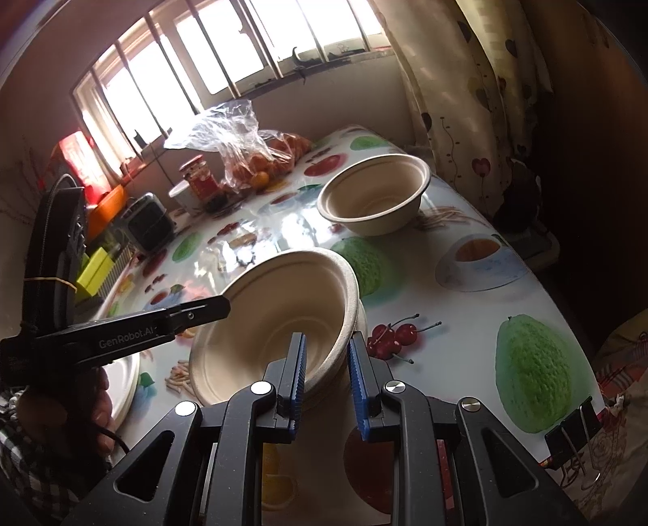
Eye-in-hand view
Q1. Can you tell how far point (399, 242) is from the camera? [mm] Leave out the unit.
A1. 251

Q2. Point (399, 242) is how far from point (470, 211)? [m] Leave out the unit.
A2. 0.096

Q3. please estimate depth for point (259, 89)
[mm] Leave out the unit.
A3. 562

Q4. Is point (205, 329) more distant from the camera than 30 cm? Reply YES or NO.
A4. NO

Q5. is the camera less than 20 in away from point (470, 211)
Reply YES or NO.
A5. YES

